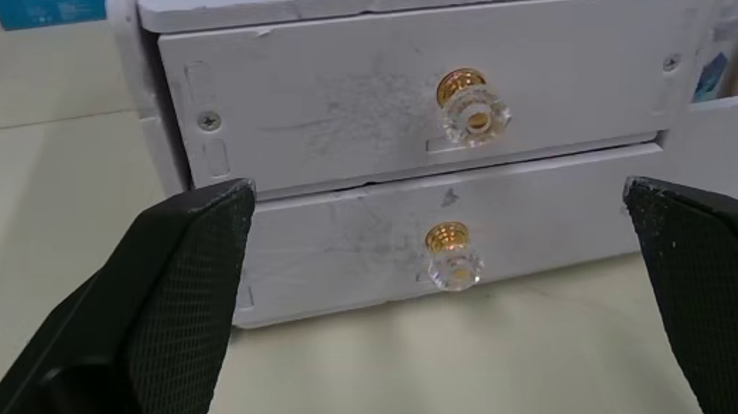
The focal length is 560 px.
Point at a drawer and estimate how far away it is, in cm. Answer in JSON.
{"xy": [304, 105], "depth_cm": 15.5}
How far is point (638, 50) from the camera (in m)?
0.173
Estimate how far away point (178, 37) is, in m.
0.138
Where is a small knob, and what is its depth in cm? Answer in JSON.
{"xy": [455, 266], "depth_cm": 19.5}
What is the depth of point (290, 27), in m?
0.142
